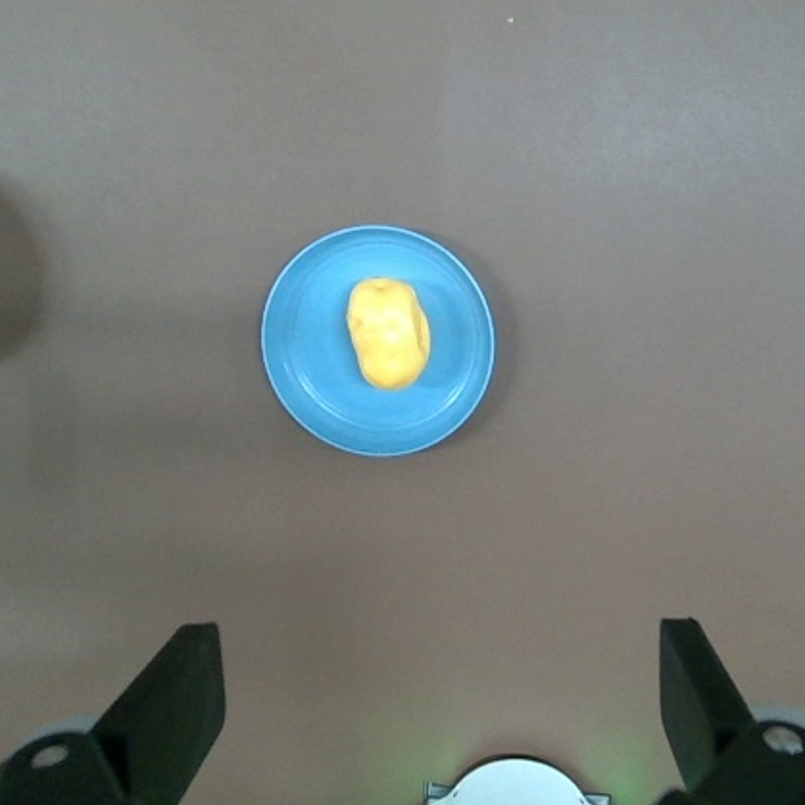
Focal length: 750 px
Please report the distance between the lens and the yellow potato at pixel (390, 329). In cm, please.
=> approximately 59.4 cm
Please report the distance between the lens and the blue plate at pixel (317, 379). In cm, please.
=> approximately 65.3 cm
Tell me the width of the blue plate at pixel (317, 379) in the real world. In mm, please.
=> approximately 198 mm
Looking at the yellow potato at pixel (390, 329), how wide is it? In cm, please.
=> approximately 6.4 cm
